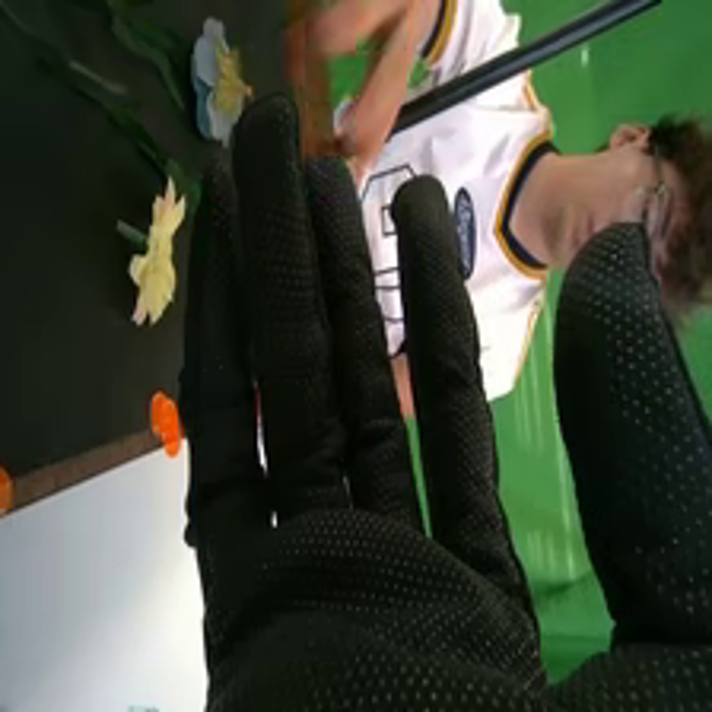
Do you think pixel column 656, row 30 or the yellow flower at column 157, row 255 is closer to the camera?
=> the yellow flower at column 157, row 255
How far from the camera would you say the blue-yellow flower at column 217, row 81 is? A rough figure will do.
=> 24 centimetres
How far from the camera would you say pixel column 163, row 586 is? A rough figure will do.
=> 19 centimetres
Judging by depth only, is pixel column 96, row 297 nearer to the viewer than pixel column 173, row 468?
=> yes
